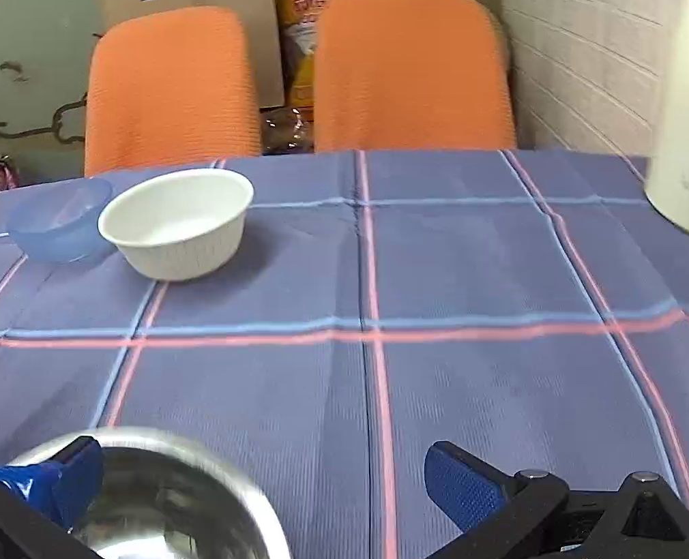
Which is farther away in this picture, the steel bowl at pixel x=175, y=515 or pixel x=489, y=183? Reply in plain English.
Pixel x=489, y=183 lies farther out.
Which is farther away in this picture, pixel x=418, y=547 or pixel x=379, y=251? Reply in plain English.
Pixel x=379, y=251 lies farther out.
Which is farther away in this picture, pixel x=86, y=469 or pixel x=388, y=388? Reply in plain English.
Pixel x=388, y=388 lies farther out.
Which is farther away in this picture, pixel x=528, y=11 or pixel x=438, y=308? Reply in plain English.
Pixel x=528, y=11 lies farther out.
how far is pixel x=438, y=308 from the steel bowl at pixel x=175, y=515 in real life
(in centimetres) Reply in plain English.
Looks like 19.9 centimeters.
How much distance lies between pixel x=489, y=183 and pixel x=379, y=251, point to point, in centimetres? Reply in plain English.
Roughly 15.7 centimeters.
